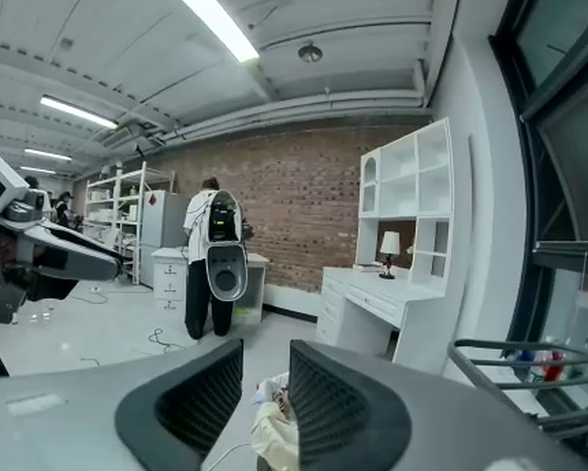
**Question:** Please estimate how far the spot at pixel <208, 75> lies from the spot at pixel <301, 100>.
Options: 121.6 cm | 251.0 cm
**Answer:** 121.6 cm

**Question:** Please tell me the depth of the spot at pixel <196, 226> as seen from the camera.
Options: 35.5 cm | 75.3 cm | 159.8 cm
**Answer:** 159.8 cm

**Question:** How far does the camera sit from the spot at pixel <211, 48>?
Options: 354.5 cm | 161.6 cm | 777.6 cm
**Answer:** 161.6 cm

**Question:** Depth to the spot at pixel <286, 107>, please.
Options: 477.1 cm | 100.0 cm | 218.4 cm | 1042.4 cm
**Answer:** 218.4 cm

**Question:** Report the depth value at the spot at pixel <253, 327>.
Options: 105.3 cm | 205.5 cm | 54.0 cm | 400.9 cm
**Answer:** 205.5 cm

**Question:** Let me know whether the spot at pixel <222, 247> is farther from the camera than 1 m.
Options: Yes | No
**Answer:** Yes

